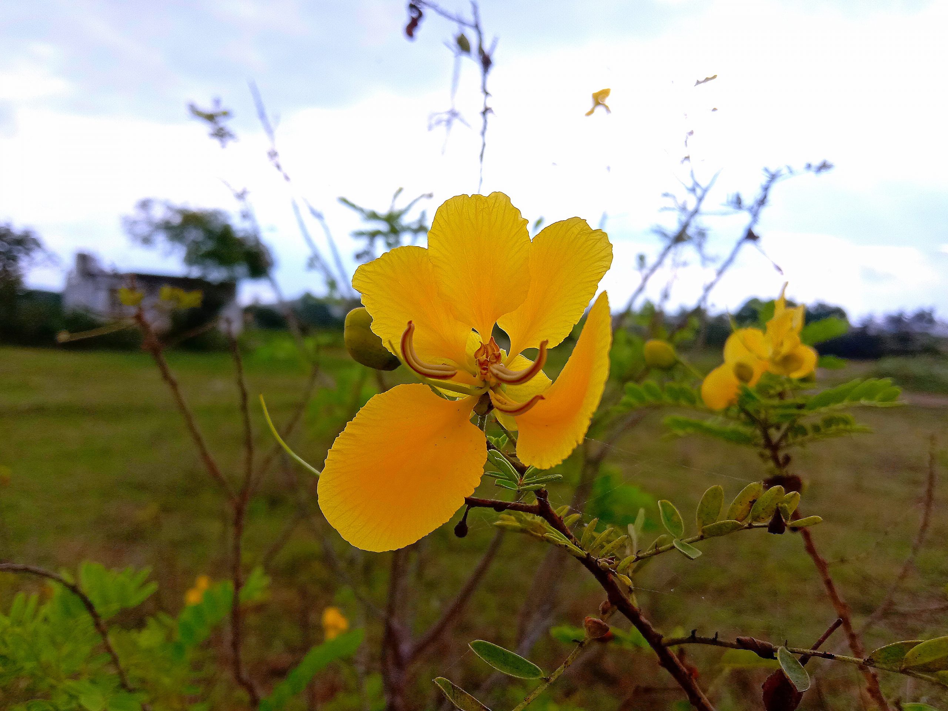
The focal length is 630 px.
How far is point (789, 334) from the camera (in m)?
0.15
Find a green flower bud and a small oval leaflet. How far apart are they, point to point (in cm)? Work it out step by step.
Green flower bud: at (366, 342), depth ≈ 11.1 cm
Small oval leaflet: at (505, 660), depth ≈ 9.1 cm
Gap across the image ≈ 5.1 cm
Depth gap = 11.1 − 9.1 = 2.0 cm
Straight-line distance = √(gap across the image² + depth gap²) = √(5.1² + 2.0²) = 5.5 cm
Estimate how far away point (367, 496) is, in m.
0.09
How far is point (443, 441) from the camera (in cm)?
9.6
